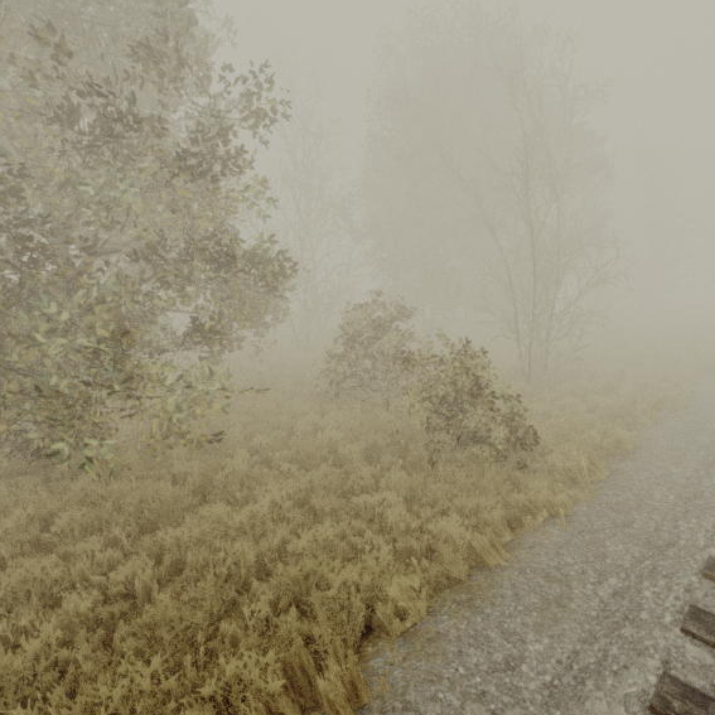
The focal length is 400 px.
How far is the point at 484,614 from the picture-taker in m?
3.96

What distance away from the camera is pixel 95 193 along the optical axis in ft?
21.1

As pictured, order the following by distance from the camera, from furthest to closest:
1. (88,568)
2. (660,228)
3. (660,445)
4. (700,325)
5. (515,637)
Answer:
(660,228) > (700,325) > (660,445) > (88,568) > (515,637)

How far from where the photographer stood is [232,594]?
466 cm

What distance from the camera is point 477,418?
7.52 meters

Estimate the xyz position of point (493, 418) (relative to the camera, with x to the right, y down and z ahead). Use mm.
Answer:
(2458, 1117, 7421)

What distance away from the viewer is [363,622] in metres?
4.45

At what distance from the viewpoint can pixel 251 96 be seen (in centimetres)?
669

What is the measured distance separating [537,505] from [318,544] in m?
3.17

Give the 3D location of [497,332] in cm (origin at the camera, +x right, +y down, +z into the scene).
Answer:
(825, -144, 2441)

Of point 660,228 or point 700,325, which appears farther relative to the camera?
point 660,228

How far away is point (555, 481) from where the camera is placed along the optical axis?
7237 mm

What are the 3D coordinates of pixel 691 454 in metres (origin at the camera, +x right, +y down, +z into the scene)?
(6.00, 1.77, 7.48)

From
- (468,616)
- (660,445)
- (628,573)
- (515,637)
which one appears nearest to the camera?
(515,637)

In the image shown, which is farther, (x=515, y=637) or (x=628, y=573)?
(x=628, y=573)

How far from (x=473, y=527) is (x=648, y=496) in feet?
8.47

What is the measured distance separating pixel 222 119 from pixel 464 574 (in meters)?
7.07

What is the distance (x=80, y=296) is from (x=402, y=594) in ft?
20.8

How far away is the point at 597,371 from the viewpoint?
14539 mm

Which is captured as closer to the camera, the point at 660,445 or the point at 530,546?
the point at 530,546

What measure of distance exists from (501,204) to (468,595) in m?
19.6

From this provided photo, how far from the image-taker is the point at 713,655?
133 inches

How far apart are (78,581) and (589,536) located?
21.0 ft
